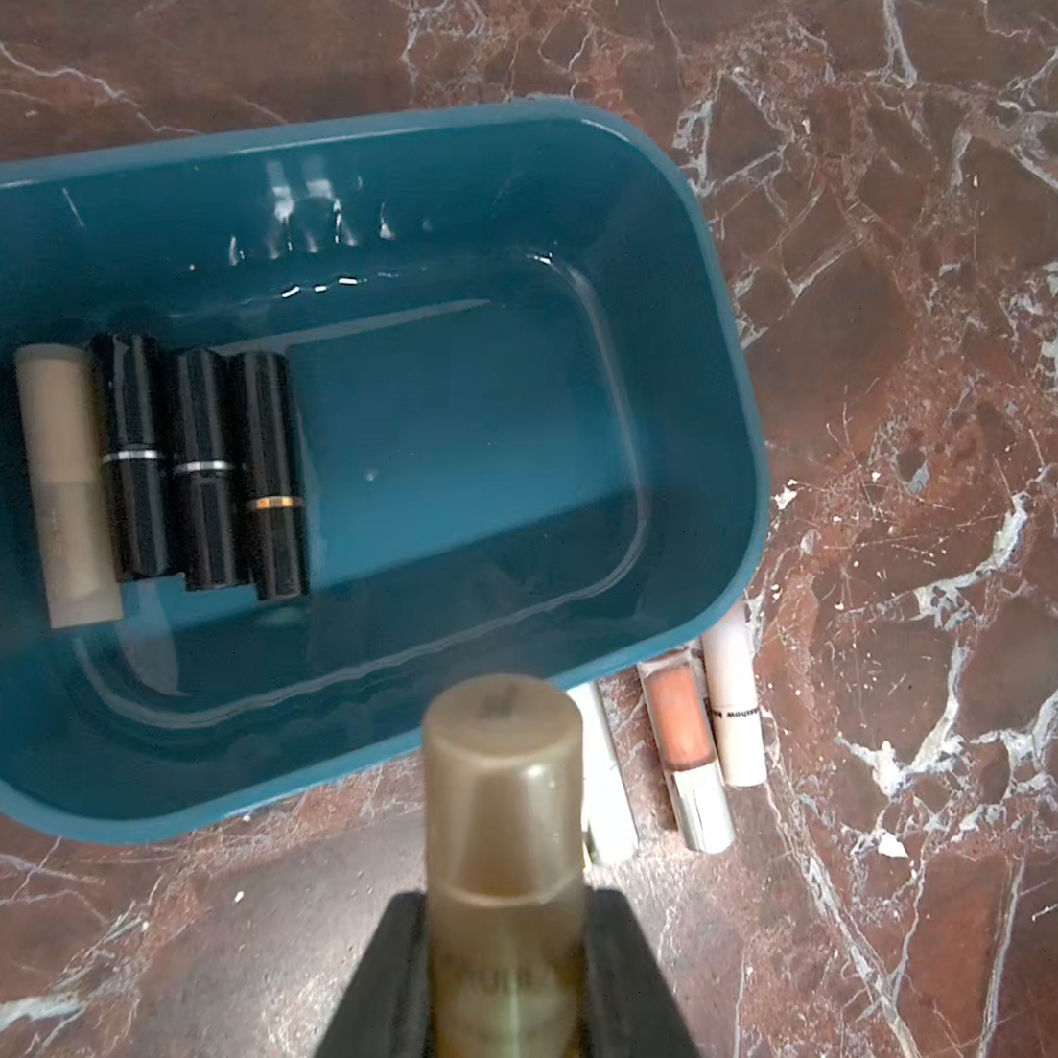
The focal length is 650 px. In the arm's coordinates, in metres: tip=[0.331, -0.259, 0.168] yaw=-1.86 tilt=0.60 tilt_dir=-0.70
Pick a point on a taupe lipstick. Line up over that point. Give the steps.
Taupe lipstick: at (502, 787)
Going straight down, the gripper lands at: (508, 925)
Error right in the image: about -0.007 m
Error up in the image: about 0.025 m
Image right, in the arm's axes = (cos(yaw), sin(yaw)) = (cos(-1.86), sin(-1.86)) = (-0.285, -0.958)
Image up, in the arm's axes = (-sin(yaw), cos(yaw)) = (0.958, -0.285)
Move = error right * image right + error up * image up = -0.007 * (-0.285, -0.958) + 0.025 * (0.958, -0.285) = (0.026, 0.000) m
New position = tip + move = (0.331, -0.259) + (0.026, 0.000) = (0.357, -0.259) m
Distance to move = sqrt(0.026^2 + 0.000^2) = 0.026 m
Lined up already (within 0.02 m)? 0.026 >= 0.02, so no
